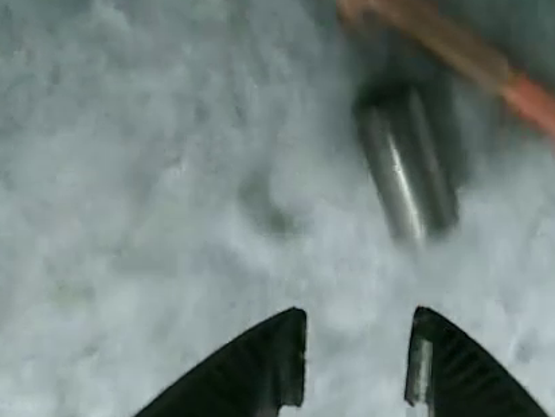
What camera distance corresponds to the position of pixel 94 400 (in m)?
0.17

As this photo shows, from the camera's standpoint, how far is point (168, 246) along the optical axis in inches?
6.11

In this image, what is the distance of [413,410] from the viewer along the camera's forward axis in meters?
0.18

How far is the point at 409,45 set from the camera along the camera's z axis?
14.1 centimetres

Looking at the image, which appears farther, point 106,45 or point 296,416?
point 296,416

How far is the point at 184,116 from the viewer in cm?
14.5

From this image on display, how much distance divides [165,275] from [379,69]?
0.07 m

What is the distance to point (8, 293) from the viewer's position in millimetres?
158

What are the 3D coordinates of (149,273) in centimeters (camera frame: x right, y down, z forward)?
(-3.2, 1.6, 15.7)

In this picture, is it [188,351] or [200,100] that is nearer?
[200,100]

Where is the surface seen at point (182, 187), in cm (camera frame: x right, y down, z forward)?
(-2.3, -0.5, 15.0)

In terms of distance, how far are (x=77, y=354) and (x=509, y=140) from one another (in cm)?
12.5

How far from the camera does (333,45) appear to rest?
14.1 centimetres

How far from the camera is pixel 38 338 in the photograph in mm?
163

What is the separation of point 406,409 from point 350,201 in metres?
0.07

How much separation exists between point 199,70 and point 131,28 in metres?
0.02

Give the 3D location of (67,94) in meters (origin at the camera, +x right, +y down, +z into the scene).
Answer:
(-0.046, -0.025, 0.142)

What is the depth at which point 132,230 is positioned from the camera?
0.15 metres

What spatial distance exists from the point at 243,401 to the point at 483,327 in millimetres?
94

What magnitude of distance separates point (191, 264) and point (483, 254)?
0.08m

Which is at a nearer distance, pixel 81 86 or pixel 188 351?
pixel 81 86
